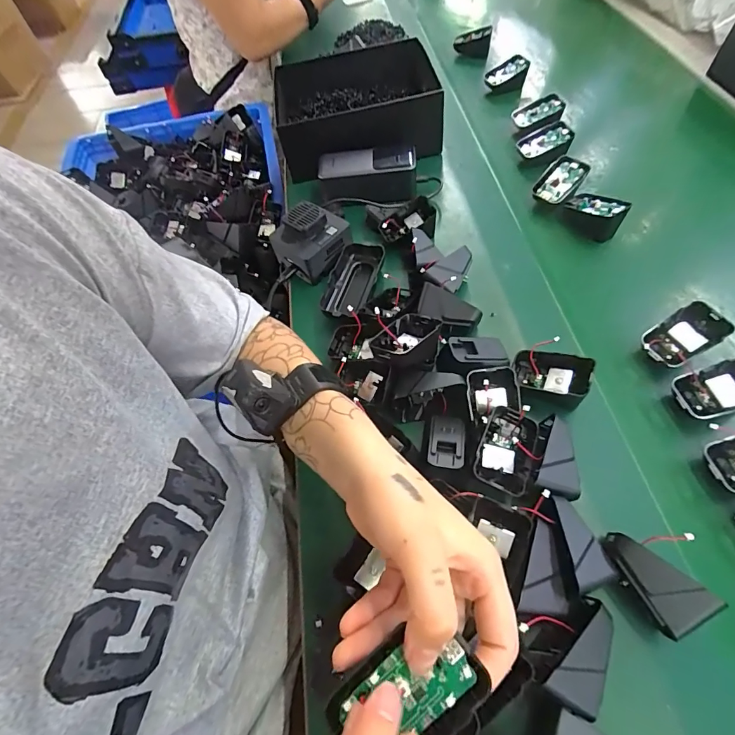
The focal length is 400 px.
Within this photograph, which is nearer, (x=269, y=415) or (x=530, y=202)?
(x=269, y=415)

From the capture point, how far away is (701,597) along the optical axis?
0.861 ft

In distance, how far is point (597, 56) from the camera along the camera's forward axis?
3.042ft

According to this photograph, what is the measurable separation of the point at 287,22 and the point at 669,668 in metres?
1.094

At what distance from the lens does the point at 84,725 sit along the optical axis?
0.186 meters

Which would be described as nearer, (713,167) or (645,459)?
(645,459)

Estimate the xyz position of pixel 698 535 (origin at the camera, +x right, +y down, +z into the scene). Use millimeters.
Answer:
(267, 135, 326)

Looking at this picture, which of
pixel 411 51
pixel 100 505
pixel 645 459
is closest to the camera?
pixel 100 505

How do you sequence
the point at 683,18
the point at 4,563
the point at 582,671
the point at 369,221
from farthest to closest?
the point at 683,18
the point at 369,221
the point at 582,671
the point at 4,563

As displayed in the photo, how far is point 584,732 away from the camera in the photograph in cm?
24.3

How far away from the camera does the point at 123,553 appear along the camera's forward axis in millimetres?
209

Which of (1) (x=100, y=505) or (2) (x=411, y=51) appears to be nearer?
(1) (x=100, y=505)

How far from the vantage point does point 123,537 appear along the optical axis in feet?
0.687

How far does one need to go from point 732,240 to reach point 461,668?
775 millimetres

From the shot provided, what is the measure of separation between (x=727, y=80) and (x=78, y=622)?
1.026 metres

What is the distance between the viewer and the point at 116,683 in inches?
7.97

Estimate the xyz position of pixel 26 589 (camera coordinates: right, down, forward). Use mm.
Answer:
(-141, 91, 167)

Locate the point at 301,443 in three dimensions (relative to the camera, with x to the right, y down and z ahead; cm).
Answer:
(-4.8, 5.5, 29.1)

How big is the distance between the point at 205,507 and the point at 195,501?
1.4 cm

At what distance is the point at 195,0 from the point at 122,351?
3.004ft

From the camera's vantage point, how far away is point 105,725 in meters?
0.198

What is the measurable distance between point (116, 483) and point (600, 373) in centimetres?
41.3

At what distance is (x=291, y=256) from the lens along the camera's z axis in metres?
0.487
